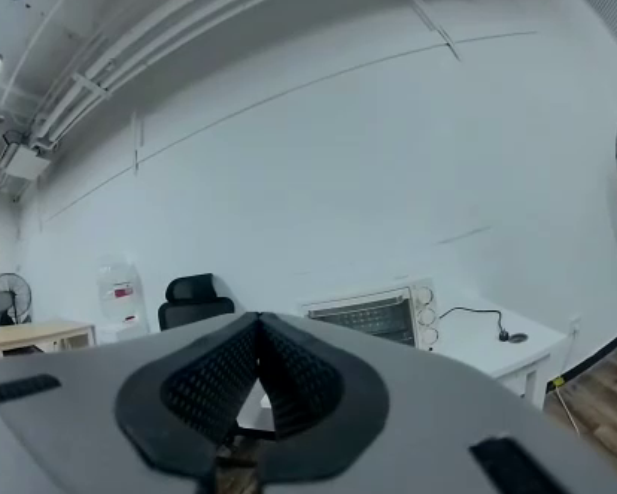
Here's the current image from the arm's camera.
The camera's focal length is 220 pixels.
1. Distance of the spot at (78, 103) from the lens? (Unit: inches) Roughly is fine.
42 inches
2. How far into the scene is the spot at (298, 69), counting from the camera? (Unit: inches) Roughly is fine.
45 inches
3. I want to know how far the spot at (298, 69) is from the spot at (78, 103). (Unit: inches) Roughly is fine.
78 inches
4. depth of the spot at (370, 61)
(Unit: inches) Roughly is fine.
41 inches
